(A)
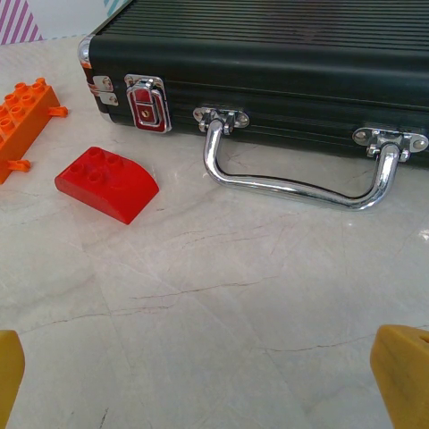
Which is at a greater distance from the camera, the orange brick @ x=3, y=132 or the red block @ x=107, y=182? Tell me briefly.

My answer is the orange brick.

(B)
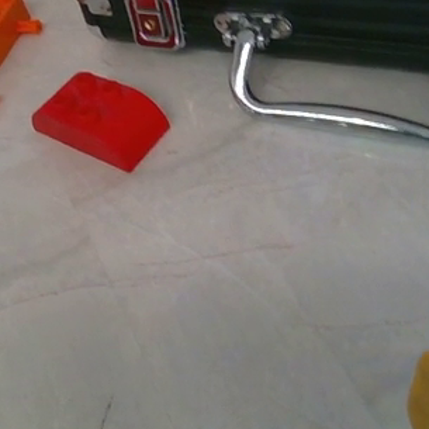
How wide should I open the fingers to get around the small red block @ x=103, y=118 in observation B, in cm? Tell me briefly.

Close to 3.6cm.

